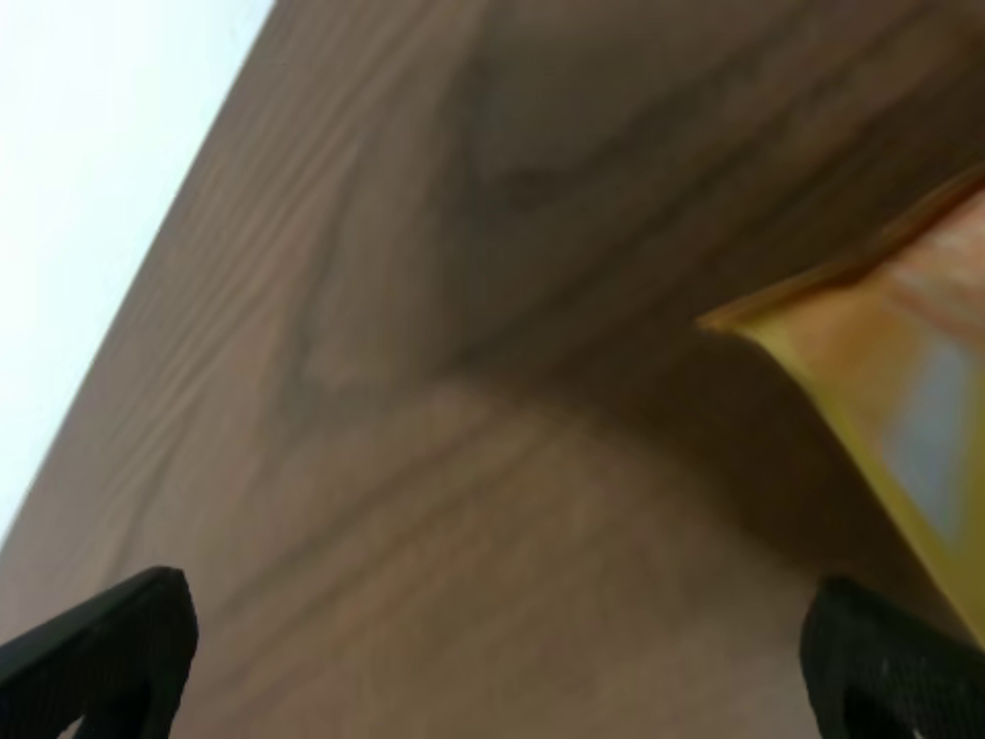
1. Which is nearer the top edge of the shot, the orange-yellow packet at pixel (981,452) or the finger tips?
The orange-yellow packet at pixel (981,452) is nearer the top of the shot than the finger tips.
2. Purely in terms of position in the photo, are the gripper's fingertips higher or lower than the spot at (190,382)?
In the photo, the gripper's fingertips appear lower than the spot at (190,382).
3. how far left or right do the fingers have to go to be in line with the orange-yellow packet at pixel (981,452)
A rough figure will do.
My estimate is 6 centimeters to the right.
